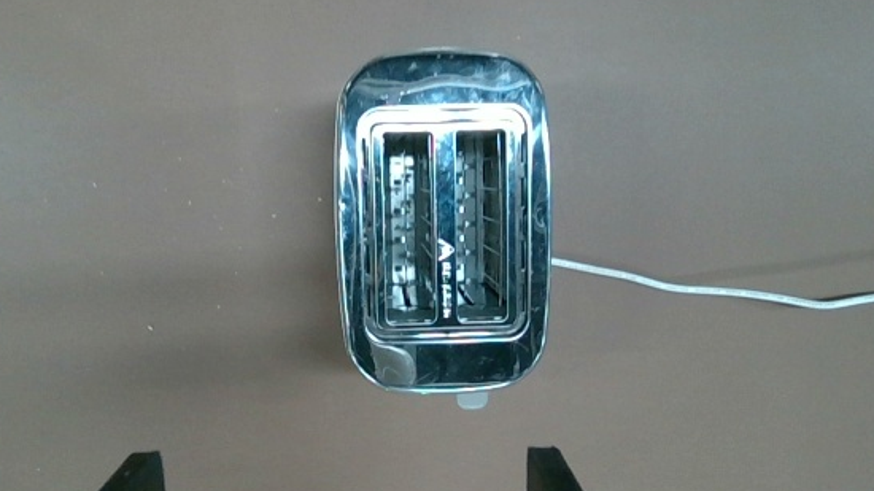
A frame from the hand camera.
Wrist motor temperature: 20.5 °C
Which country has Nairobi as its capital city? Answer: Nairobi is the capital city of Kenya.
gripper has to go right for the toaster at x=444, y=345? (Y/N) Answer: Y
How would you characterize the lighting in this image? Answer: The lighting is fairly dim and soft, with faint shadows on the surface.
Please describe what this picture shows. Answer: The picture shows a shiny metallic two-slot toaster seen from above on a plain brownish-grey surface, with a pale cord extending to the right and two dark gripper tips at the bottom edge.
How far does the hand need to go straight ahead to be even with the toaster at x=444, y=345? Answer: 11.1 inches
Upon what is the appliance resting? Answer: A plain brownish-grey surface
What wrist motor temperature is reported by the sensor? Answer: The reported wrist motor temperature is 20.5 °C.
